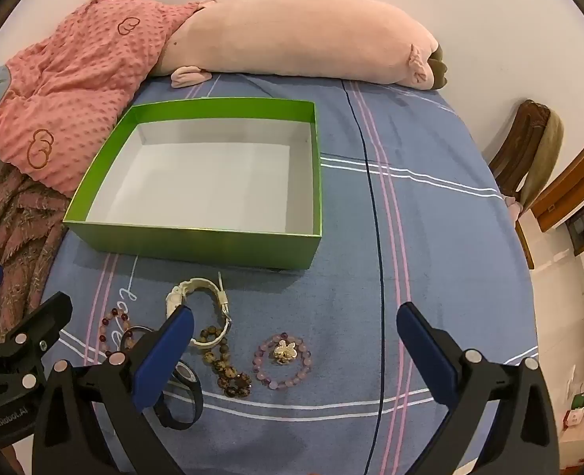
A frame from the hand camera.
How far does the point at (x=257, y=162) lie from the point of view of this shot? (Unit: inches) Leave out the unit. 12.4
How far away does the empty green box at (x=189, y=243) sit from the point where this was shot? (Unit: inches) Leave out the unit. 8.0
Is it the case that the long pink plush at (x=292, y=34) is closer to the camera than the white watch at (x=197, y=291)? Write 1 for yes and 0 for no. 0
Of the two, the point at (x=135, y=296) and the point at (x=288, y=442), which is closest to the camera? point at (x=288, y=442)
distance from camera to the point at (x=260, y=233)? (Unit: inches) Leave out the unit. 7.2
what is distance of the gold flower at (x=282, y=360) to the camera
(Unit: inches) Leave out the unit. 8.1
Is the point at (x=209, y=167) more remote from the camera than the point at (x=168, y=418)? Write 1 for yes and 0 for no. 1
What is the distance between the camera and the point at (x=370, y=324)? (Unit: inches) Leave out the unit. 9.3
